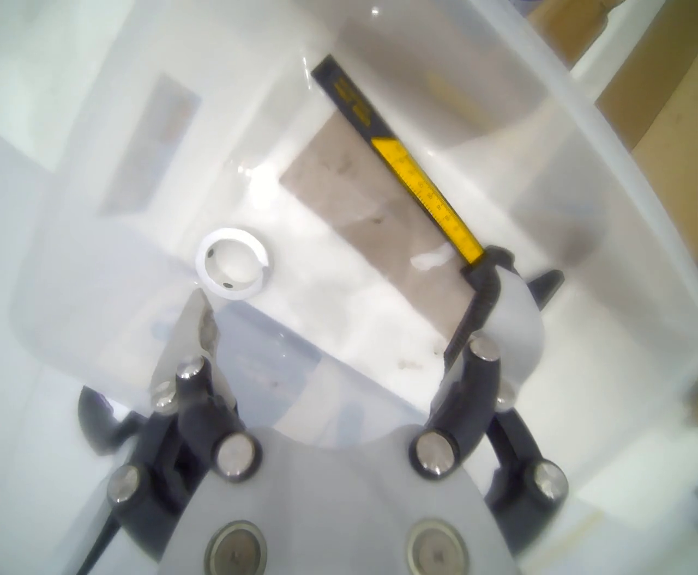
estimated 3D distance, the surface at (316,251) to the surface at (493,48): 14.0 cm.
estimated 3D distance, the surface at (311,17) to the surface at (174,432): 20.8 cm.
estimated 3D distance, the surface at (359,471) to the surface at (244,65): 20.4 cm.
the surface at (493,48) depth (from camera): 8.2 cm.
the surface at (311,17) z distance from camera: 14.2 cm.
lens-to-surface at (244,65) distance: 15.2 cm.
